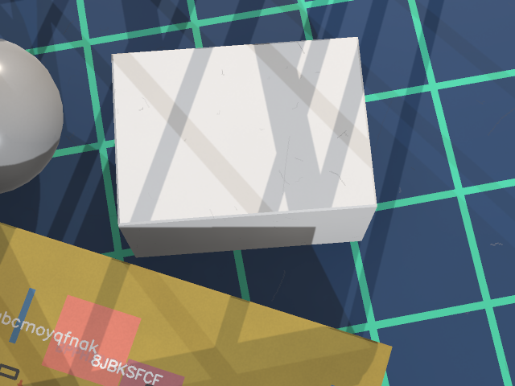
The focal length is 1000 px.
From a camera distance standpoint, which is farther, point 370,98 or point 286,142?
point 370,98

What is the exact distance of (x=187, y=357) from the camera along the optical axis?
14.11 inches

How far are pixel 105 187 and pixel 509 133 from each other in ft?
0.606

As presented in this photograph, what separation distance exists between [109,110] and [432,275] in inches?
6.42

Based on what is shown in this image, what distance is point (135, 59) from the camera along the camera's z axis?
39.9 cm

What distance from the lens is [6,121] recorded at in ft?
1.288

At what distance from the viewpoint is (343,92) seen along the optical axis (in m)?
0.395

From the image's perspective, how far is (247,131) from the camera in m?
0.391

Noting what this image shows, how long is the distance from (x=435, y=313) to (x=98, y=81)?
0.185 meters

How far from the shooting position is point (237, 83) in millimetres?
396

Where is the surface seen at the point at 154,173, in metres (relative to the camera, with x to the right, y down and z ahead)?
(-0.040, -0.008, 0.386)

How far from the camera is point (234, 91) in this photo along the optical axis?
39.5 centimetres

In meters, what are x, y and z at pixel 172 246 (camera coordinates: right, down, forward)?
(-0.036, 0.023, 0.422)

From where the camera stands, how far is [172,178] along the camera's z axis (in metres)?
0.386

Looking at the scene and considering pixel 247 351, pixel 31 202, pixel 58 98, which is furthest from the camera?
pixel 31 202

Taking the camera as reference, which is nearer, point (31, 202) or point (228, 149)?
point (228, 149)

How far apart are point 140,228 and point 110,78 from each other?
101 mm
